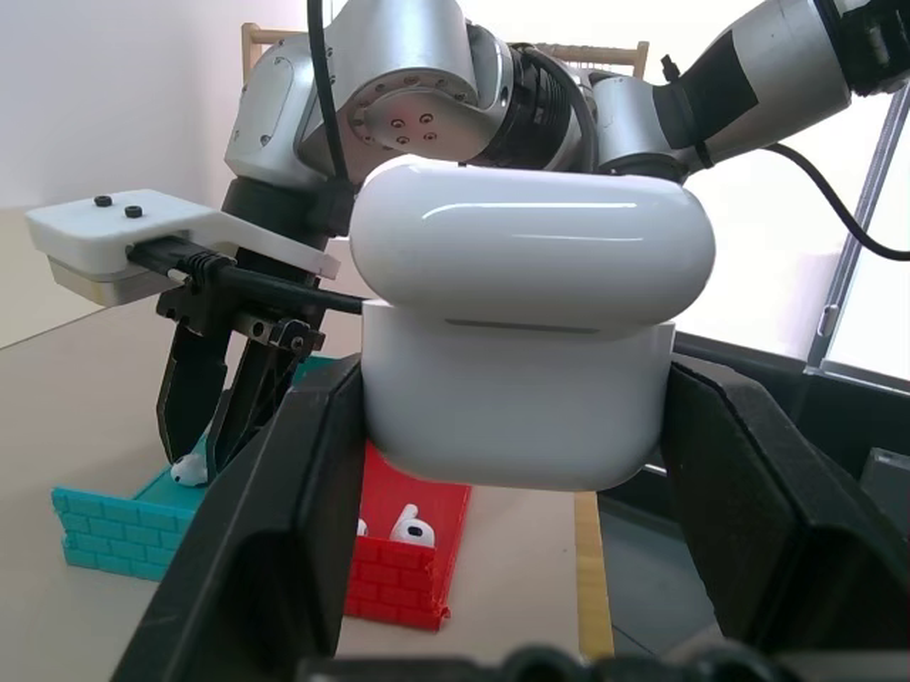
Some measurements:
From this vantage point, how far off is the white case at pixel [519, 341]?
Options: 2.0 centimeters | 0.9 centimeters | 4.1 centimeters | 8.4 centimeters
8.4 centimeters
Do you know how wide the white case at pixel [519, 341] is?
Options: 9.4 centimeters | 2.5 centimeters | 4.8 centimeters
4.8 centimeters
